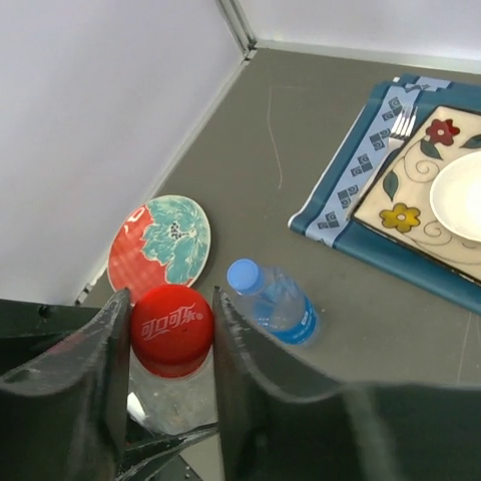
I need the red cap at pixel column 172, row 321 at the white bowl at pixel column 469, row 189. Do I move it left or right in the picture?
Right
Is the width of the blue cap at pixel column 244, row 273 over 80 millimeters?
No
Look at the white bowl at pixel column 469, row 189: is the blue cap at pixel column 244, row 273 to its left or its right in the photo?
Left
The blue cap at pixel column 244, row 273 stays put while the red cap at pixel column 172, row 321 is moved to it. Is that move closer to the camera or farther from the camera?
Farther
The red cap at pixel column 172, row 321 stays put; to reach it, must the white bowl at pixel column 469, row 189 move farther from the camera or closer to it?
Closer
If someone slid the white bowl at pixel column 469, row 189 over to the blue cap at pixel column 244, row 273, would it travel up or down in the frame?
Down
